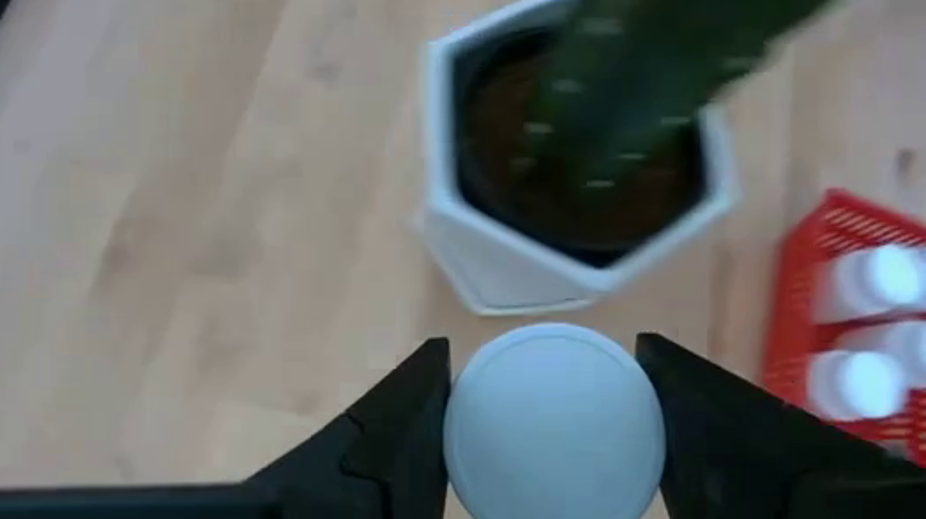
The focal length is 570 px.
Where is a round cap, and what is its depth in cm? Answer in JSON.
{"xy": [872, 375], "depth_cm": 31.1}
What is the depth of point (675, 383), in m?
0.085
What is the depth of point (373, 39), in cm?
39.5
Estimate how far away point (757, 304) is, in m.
0.389
